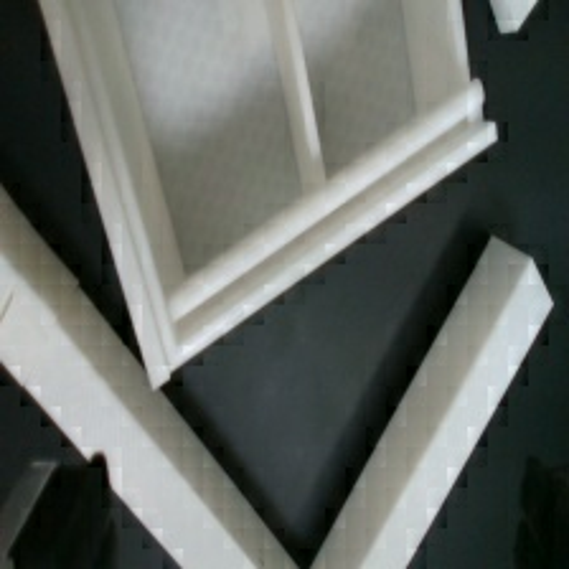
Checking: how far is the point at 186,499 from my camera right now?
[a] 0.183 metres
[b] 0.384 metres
a
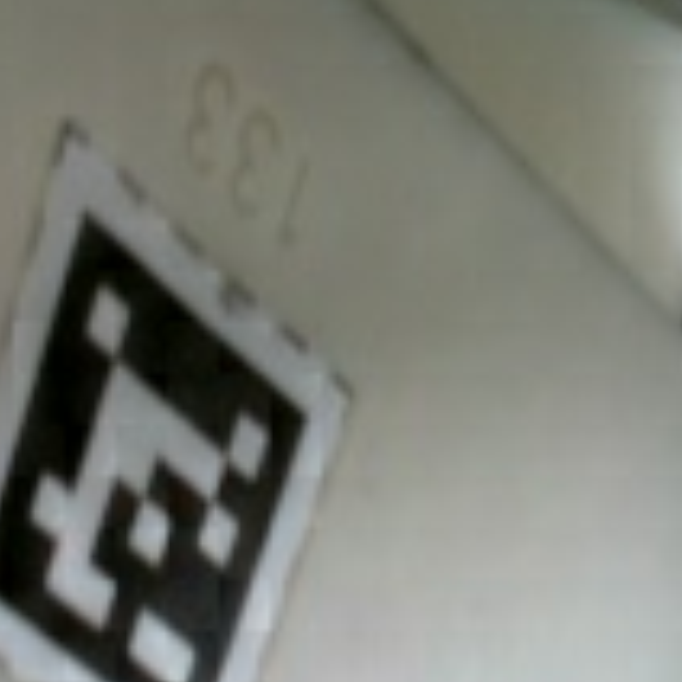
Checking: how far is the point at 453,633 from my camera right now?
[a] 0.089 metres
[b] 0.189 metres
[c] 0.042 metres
a
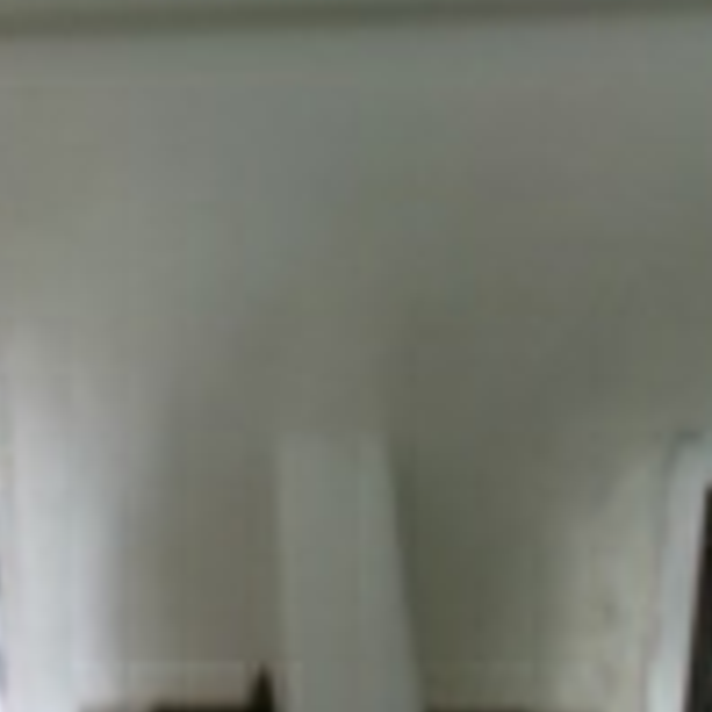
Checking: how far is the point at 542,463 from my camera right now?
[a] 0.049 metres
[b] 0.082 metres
b
